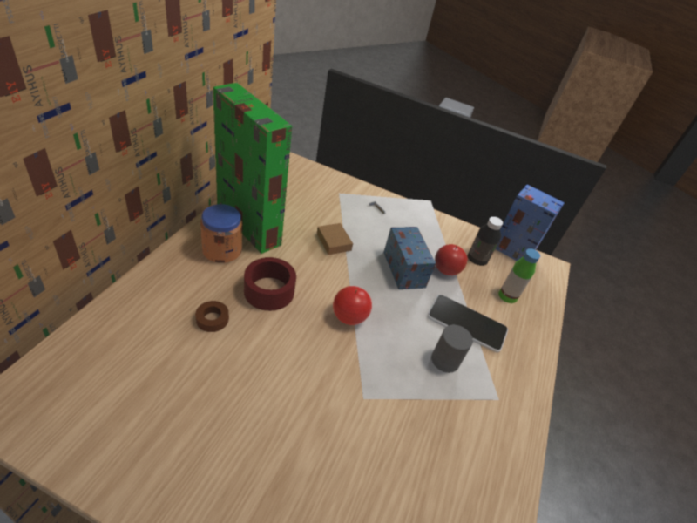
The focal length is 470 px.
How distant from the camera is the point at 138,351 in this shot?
0.80 meters

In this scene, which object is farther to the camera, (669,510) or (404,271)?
(669,510)

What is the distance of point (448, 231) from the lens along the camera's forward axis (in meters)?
1.19

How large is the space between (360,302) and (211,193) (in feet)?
1.78

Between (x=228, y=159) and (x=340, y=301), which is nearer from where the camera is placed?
(x=340, y=301)

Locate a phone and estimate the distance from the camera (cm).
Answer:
(470, 320), 97.2 cm

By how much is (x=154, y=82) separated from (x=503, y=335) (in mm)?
828

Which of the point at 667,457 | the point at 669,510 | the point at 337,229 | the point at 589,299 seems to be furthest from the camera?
the point at 589,299

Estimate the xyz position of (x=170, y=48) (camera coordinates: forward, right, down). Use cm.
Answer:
(85.5, -32.5, -38.9)

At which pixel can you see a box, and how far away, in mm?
(252, 163), 902 mm

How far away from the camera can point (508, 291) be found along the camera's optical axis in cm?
102.3

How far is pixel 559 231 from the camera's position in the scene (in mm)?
1454

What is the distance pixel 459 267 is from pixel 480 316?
0.12 metres

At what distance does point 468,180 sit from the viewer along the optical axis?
58.31 inches

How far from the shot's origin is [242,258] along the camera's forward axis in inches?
39.53

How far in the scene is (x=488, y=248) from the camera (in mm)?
1078

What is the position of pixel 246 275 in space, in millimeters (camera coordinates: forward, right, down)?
(905, -198, 28)

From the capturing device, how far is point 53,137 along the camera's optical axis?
2.321 ft

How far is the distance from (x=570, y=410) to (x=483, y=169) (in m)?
1.11

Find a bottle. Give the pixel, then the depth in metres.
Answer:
(519, 276), 0.987 metres
